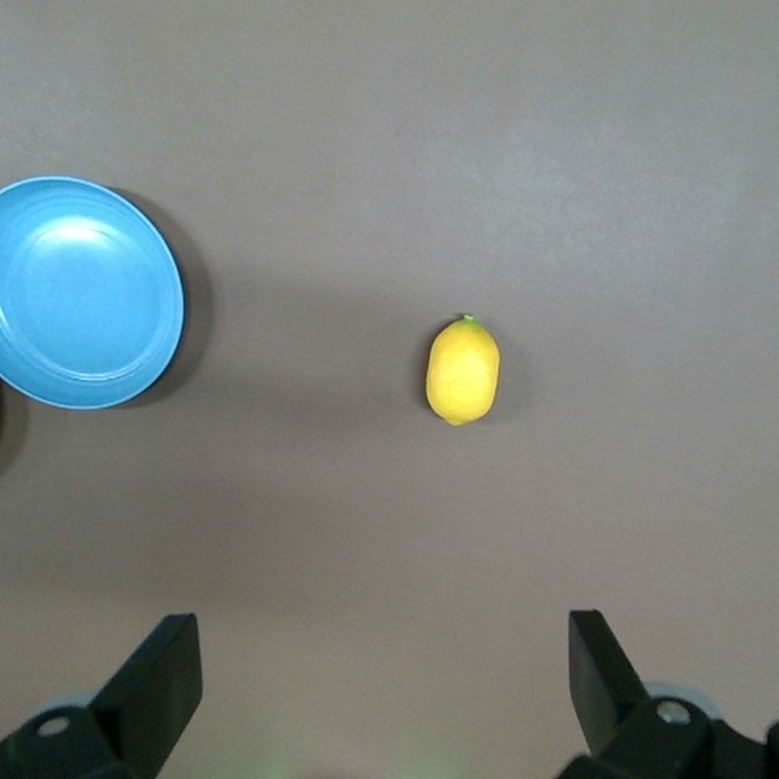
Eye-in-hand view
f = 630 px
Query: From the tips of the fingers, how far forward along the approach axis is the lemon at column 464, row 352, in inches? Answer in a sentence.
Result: In the pointing direction, the distance still to close between the jaws and the lemon at column 464, row 352 is 13.8 inches.
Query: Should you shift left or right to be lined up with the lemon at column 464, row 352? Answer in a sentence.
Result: Relative to the gripper, the lemon at column 464, row 352 is on the right.
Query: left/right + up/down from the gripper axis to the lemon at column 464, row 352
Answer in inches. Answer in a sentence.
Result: The alignment correction needed for the lemon at column 464, row 352 in the gripper frame is 1.7 inches to the right and 2.0 inches up.
